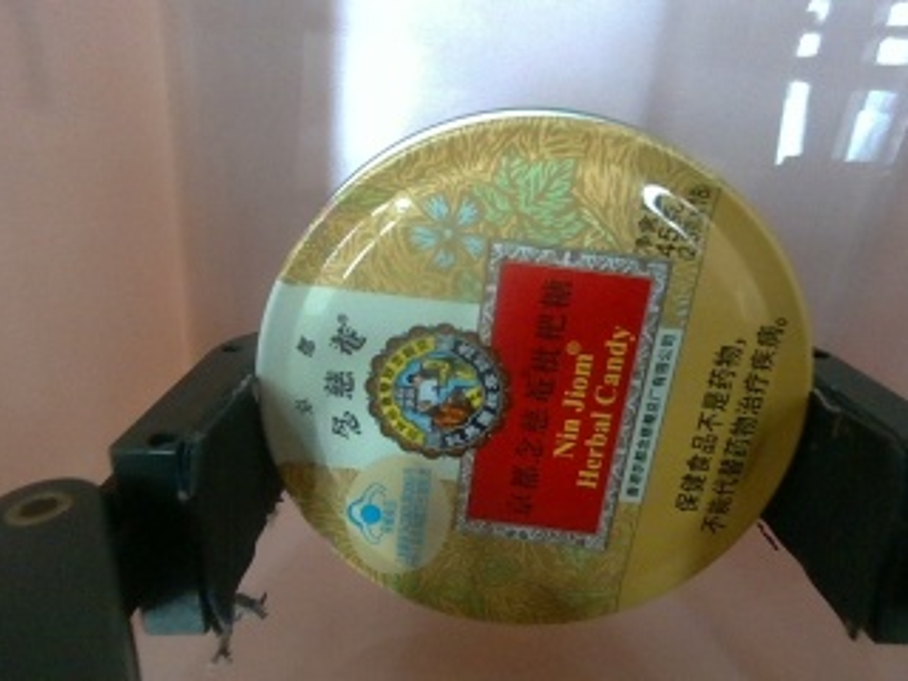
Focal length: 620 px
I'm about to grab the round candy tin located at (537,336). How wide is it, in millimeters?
69
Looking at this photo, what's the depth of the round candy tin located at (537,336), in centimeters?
7.6
